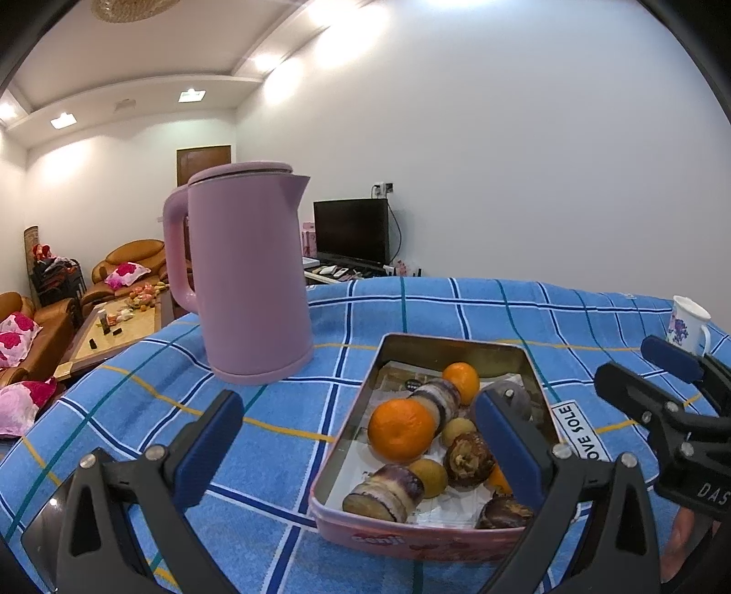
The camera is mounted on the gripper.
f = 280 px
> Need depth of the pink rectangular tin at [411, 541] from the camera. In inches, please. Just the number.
4.1
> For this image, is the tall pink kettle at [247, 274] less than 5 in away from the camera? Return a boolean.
false
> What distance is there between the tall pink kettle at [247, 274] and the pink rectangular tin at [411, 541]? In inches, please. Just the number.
9.8
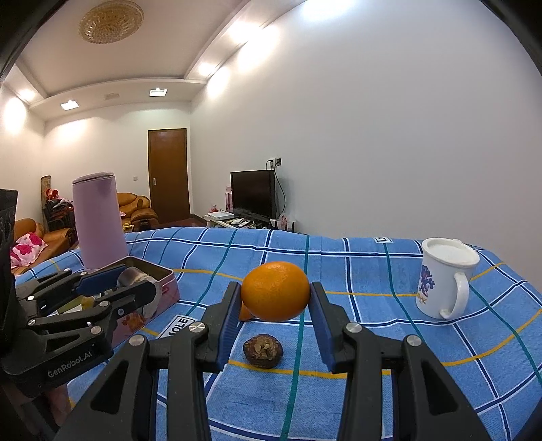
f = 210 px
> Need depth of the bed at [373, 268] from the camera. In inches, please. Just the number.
13.0
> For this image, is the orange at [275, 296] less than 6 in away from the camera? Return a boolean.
true
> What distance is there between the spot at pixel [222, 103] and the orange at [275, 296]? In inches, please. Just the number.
126.9
